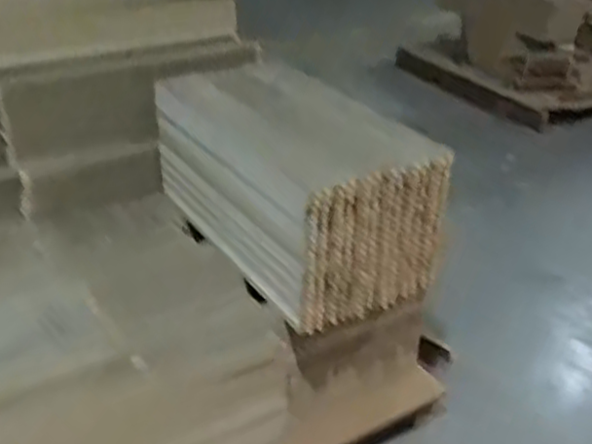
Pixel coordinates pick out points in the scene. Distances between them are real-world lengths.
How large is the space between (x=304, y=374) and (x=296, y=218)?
387 millimetres

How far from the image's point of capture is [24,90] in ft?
5.772

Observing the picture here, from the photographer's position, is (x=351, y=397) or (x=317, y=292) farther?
(x=351, y=397)

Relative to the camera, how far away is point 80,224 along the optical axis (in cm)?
180.2

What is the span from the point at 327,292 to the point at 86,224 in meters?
0.691

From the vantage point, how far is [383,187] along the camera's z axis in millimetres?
1338

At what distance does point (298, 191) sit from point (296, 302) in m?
0.249

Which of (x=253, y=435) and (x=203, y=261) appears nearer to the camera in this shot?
(x=253, y=435)

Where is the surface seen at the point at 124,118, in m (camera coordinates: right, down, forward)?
(-0.407, -0.246, 1.797)

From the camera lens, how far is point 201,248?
1760 mm

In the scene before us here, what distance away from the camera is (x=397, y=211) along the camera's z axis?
1402 millimetres

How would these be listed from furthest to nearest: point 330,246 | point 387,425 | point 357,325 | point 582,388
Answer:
point 582,388 → point 387,425 → point 357,325 → point 330,246

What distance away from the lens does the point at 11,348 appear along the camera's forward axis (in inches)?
56.40

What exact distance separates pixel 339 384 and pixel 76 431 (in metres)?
0.551

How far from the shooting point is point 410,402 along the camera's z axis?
1.731 metres

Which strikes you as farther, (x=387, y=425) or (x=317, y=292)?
(x=387, y=425)

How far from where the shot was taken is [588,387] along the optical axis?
6.919 ft

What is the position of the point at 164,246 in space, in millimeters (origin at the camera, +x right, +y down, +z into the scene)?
(-310, 58, 1782)

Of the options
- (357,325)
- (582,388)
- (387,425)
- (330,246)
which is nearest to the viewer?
(330,246)

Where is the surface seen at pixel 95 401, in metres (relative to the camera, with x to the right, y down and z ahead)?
(-0.354, 0.318, 1.344)

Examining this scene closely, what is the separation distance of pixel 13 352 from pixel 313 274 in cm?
58.3

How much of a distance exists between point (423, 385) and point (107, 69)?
1.054 meters

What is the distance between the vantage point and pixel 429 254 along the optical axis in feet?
4.986
